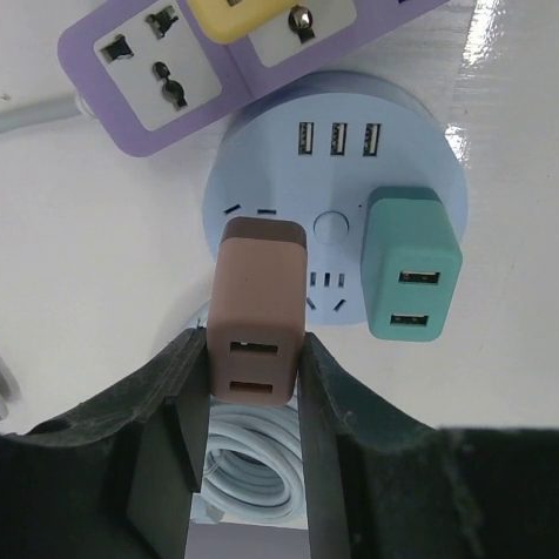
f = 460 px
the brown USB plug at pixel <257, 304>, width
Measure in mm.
25
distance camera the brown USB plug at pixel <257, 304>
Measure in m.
0.12
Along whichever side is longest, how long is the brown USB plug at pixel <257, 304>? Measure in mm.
55
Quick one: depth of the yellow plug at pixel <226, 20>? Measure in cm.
11
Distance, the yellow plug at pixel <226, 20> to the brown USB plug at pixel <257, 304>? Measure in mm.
69
